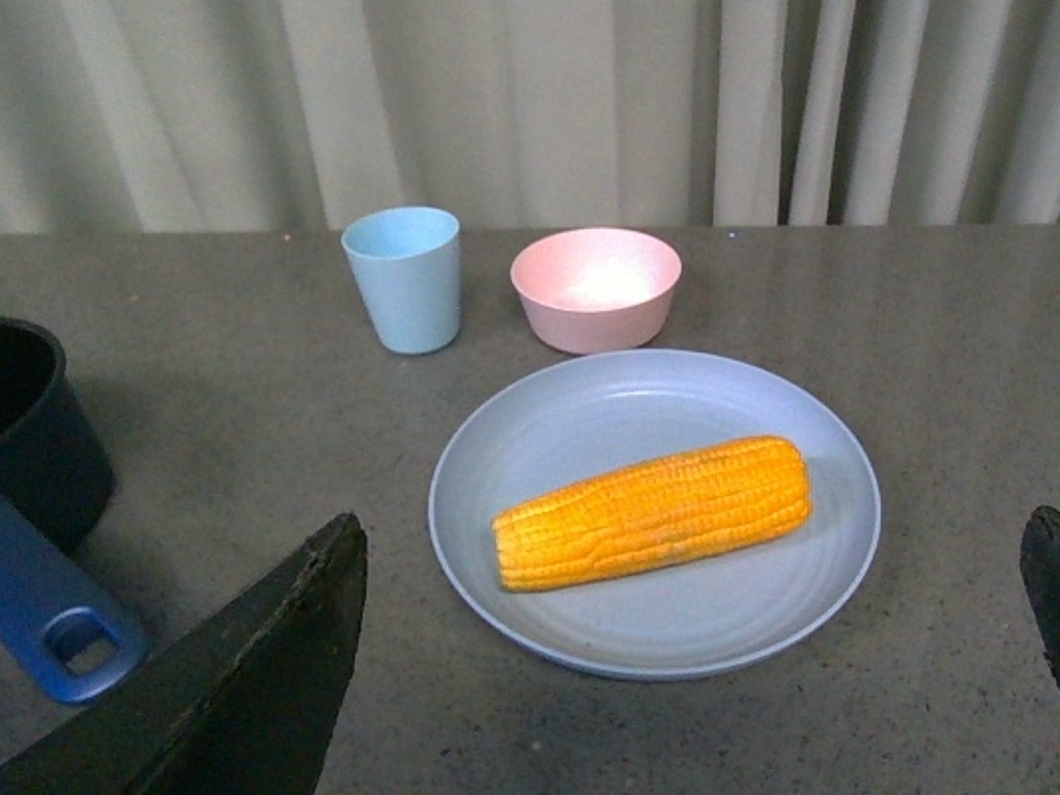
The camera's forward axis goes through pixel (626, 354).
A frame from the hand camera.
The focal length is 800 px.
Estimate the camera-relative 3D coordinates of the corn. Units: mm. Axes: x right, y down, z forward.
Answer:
[11, 71, 362]
